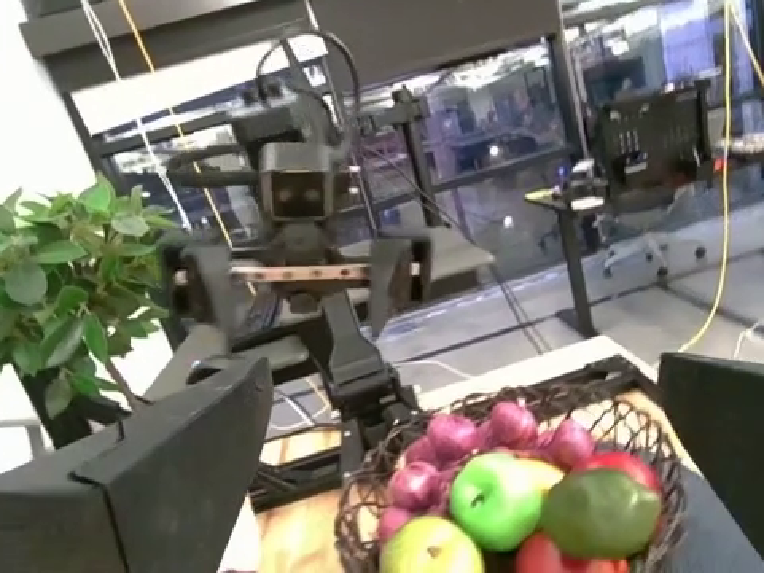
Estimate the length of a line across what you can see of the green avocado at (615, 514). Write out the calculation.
True span ≈ 8.0 cm
Edges: (541, 514), (659, 514)
Span in the image = 659 - 541 = 118 px
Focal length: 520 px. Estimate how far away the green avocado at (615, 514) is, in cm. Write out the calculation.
Depth = focal length · true span / span in the image = 520 · 8.0 / 118 = 35.3 cm
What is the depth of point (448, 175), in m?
3.691
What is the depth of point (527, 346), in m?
2.898
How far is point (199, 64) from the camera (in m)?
3.226
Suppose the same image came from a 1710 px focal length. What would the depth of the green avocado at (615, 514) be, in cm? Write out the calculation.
Depth = focal length · true span / span in the image = 1710 · 8.0 / 118 = 115.9 cm
